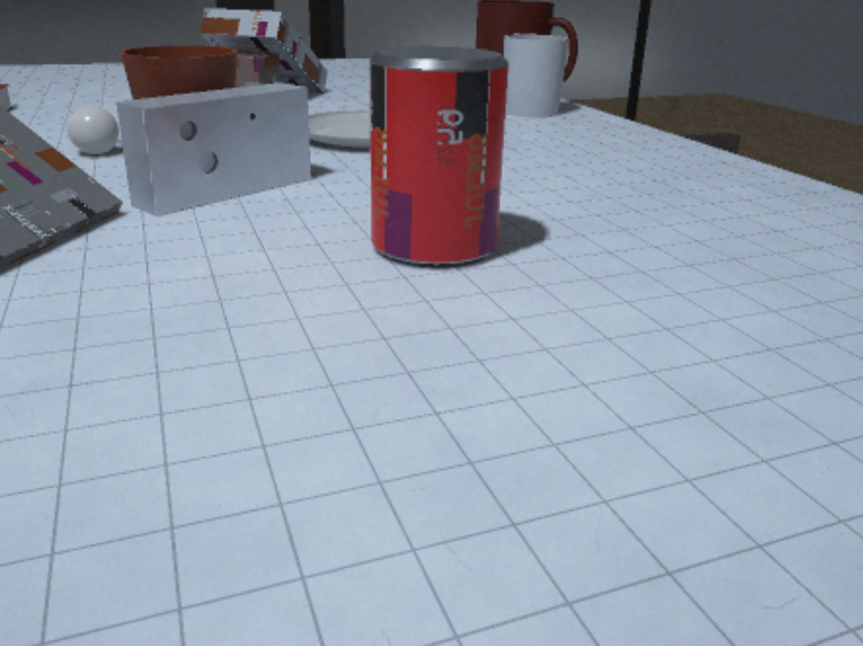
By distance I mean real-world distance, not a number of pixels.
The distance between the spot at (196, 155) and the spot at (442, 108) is 198 mm.
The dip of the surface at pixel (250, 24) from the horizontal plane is 58°.
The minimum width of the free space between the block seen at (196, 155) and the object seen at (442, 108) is 127 mm.
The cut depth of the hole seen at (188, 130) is 5 mm.
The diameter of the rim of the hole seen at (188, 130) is 13 mm.
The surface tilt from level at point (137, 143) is 89°.
